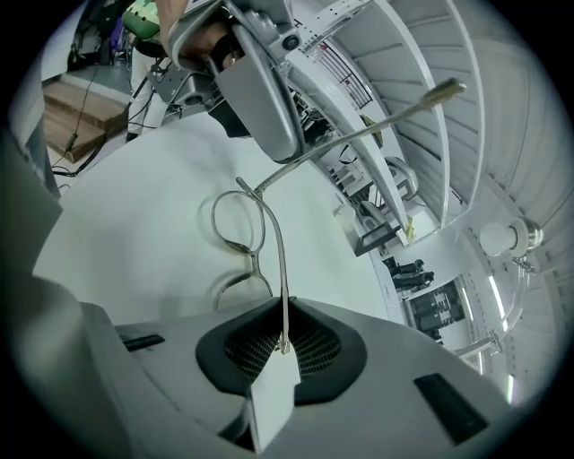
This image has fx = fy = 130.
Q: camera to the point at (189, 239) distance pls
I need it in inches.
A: ~3.6 inches
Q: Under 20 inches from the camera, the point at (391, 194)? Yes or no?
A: No
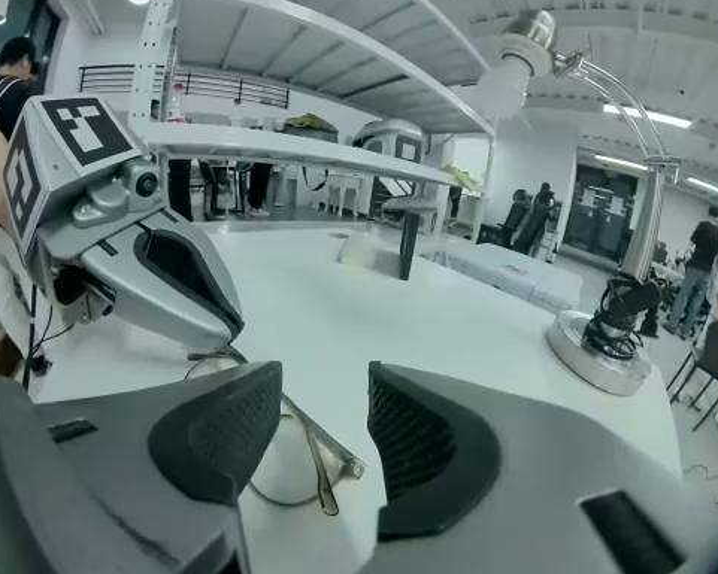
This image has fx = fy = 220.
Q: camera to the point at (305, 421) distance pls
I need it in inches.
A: ~5.5 inches
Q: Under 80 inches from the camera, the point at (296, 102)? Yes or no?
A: No
